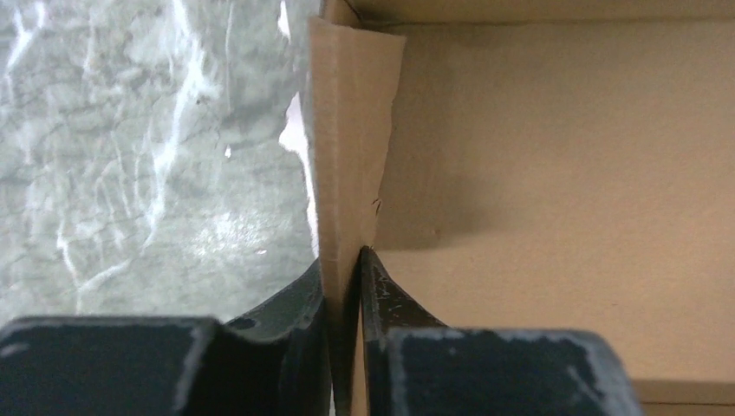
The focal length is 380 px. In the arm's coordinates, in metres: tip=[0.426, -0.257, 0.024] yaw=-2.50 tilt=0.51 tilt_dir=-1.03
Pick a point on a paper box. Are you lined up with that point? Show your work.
Paper box: pixel (354, 130)
Where the gripper would land: (351, 246)
Error right in the picture: about 0.001 m
Error up in the picture: about 0.054 m
Picture right, in the arm's axes = (cos(yaw), sin(yaw)) = (cos(-2.50), sin(-2.50)) = (-0.801, -0.598)
Picture up, in the arm's axes = (-sin(yaw), cos(yaw)) = (0.598, -0.801)
Move = error right * picture right + error up * picture up = 0.001 * (-0.801, -0.598) + 0.054 * (0.598, -0.801) = (0.031, -0.044) m
New position = tip + move = (0.426, -0.257) + (0.031, -0.044) = (0.457, -0.301) m
Length of the move = sqrt(0.031^2 + (-0.044)^2) = 0.054 m
Lined up (within 0.02 m)? 0.054 >= 0.02, so no
